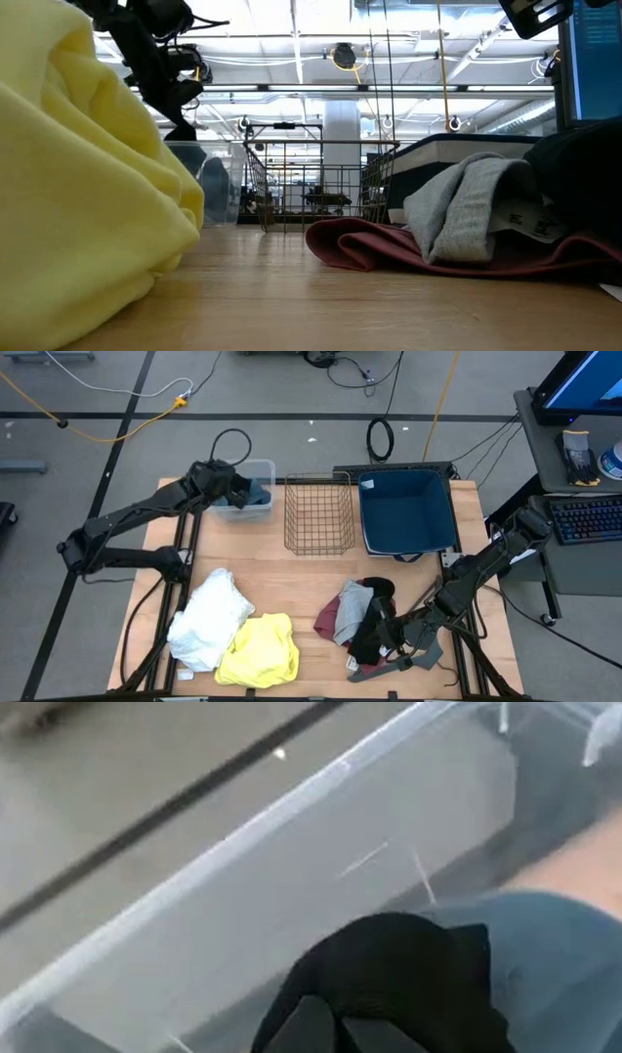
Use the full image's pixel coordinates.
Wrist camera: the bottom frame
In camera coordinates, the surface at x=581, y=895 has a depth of 1 foot.
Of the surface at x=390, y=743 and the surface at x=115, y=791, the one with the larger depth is the surface at x=115, y=791.
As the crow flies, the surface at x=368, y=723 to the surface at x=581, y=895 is 4 feet.
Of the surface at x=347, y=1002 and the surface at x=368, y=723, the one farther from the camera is the surface at x=368, y=723.
